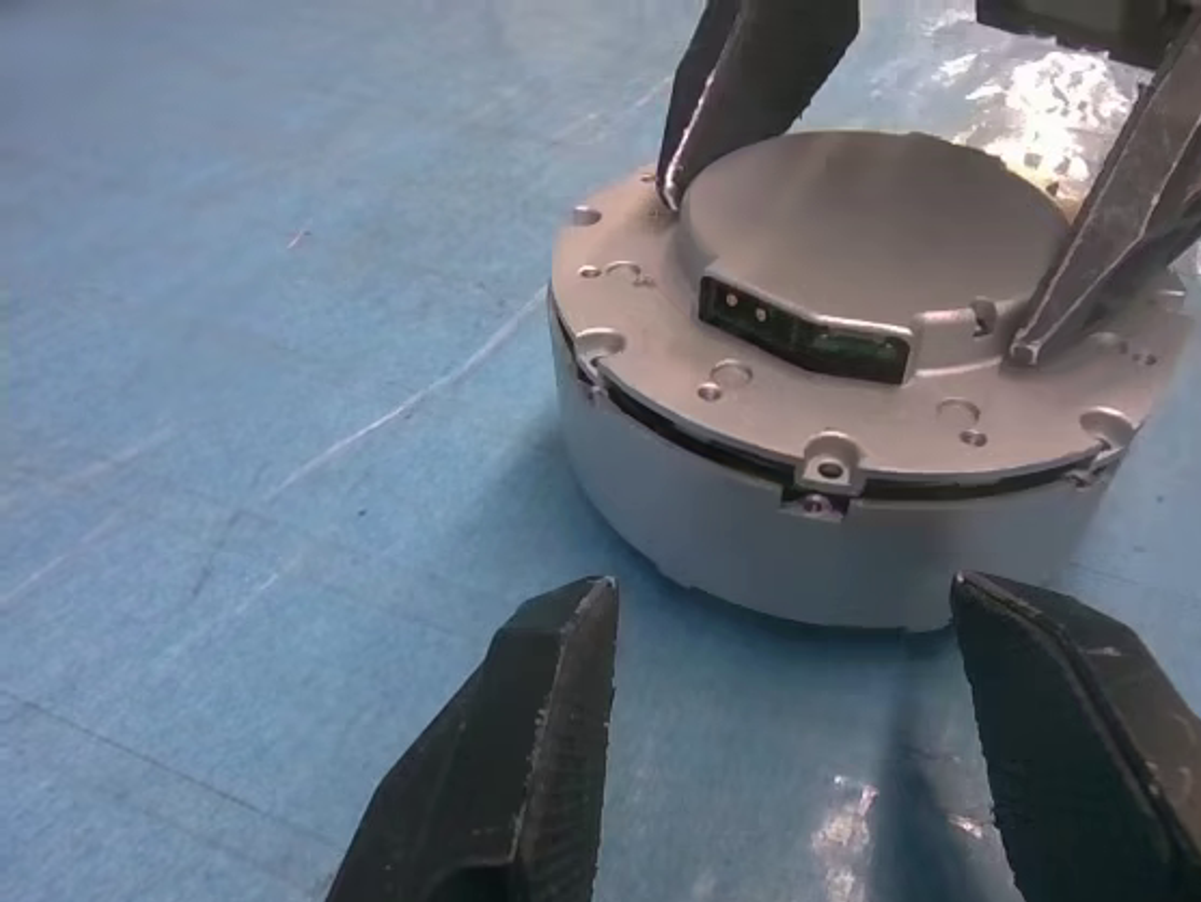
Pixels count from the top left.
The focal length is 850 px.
### Can you estimate how wide the housing actually is (m)? Just the number.
0.088

### In this picture, how far from the camera is the lid (m)? Just the number.
0.117

### How far is the lid to the housing (m)? Just the number.
0.049

### The housing is how far from the camera (m)? Just the number.
0.101

